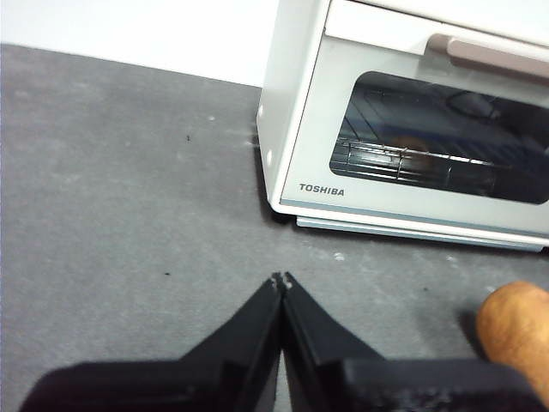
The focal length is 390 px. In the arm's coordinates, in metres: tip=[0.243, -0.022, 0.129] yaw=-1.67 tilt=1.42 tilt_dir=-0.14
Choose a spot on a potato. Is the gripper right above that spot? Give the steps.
Potato: pixel (519, 330)
Going straight down, the gripper lands: below the image
Gap right in the image ≈ 0.179 m
Gap up in the image ≈ 0.092 m
Image right, in the arm's axes = (cos(yaw), sin(yaw)) = (cos(-1.67), sin(-1.67)) = (-0.099, -0.995)
Image up, in the arm's axes = (-sin(yaw), cos(yaw)) = (0.995, -0.099)
Move = gap right · image right + gap up · image up = 0.179 · (-0.099, -0.995) + 0.092 · (0.995, -0.099) = (0.074, -0.187) m
New position = tip + move = (0.243, -0.022) + (0.074, -0.187) = (0.317, -0.209) m
Distance to move = √(0.074² + (-0.187)²) = 0.201 m
Lined up (within 0.02 m)? 0.201 ≥ 0.02, so no
